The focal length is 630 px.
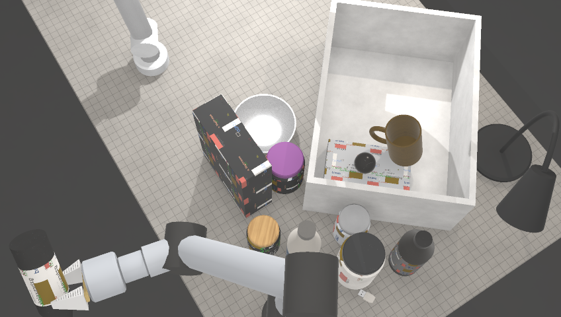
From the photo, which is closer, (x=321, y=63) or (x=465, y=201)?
(x=465, y=201)

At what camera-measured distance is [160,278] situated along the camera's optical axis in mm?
2026

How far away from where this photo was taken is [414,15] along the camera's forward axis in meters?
1.269

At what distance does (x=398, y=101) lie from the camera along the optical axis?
1.372m

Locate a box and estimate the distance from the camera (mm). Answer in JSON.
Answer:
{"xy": [234, 155], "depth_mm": 1095}

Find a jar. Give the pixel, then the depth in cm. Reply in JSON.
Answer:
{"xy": [286, 167], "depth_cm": 120.4}

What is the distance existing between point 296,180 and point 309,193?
61 mm

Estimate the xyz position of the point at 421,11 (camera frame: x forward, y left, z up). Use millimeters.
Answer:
(1259, -281, 294)

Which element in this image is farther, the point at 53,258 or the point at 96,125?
the point at 96,125

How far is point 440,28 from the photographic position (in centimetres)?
129.6

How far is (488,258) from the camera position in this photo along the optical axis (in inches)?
49.22

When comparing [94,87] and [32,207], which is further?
[32,207]

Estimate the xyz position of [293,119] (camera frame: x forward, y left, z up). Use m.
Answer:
(1.324, -0.027, 0.081)

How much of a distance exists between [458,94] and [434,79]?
96 mm

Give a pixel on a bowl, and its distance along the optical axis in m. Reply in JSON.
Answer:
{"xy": [267, 119], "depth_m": 1.351}

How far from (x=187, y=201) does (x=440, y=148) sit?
54.2 cm

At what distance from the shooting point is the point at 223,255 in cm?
100.0

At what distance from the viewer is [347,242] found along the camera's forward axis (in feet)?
3.651

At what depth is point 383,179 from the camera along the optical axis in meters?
1.260

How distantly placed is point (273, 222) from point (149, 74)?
1.502 ft
